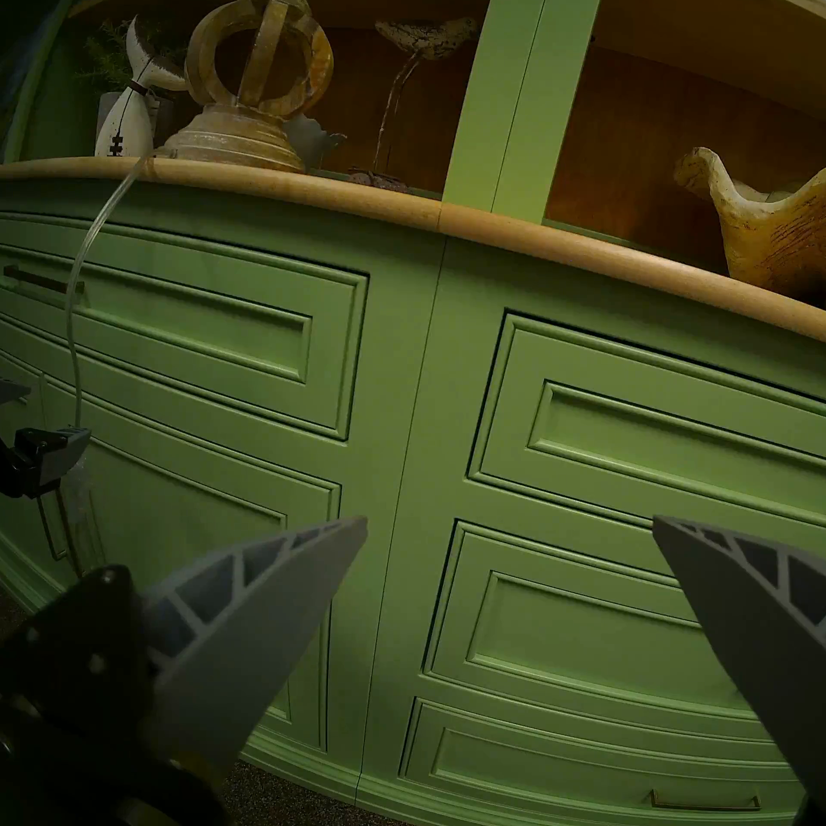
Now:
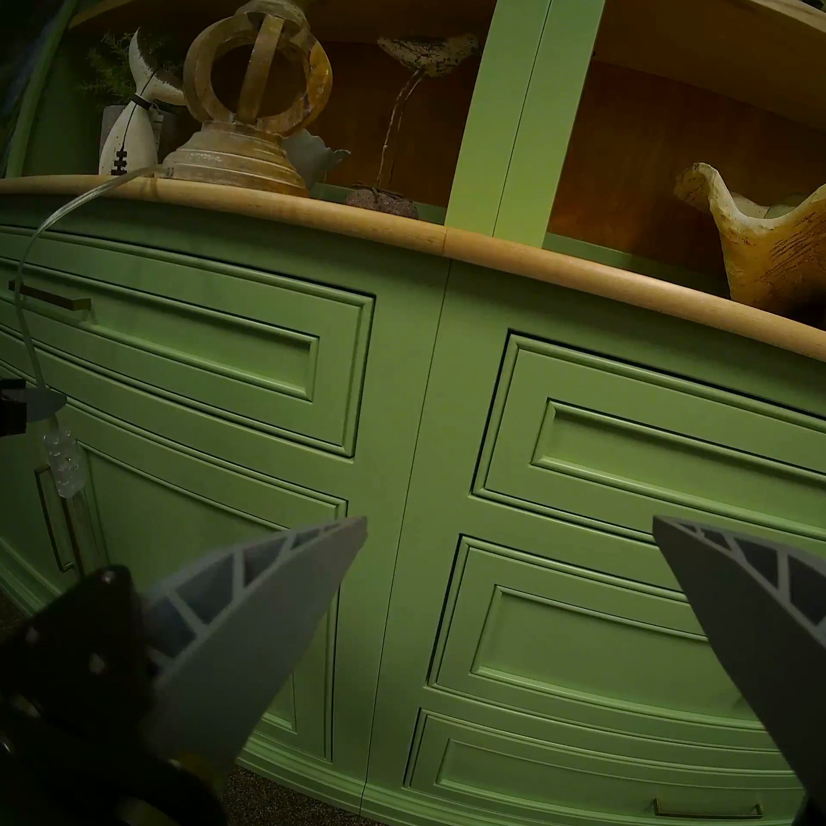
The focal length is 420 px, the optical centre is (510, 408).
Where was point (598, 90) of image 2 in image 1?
[598, 76]
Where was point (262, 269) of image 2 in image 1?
[255, 249]
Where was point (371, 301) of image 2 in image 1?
[365, 279]
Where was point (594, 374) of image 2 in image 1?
[592, 355]
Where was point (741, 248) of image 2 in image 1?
[741, 233]
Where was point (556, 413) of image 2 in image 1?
[554, 395]
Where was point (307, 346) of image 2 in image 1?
[301, 326]
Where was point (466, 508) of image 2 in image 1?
[462, 492]
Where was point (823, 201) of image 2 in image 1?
[824, 184]
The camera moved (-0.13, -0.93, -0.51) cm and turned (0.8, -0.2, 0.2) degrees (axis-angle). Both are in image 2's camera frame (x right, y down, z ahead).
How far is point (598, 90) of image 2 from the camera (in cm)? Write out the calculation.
In image 1: (598, 76)
Lens distortion: too large to triangulate
Depth by eye ≈ 59.6 cm
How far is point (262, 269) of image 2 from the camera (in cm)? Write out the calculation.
In image 1: (255, 249)
Lens distortion: too large to triangulate
Depth by eye ≈ 31.0 cm
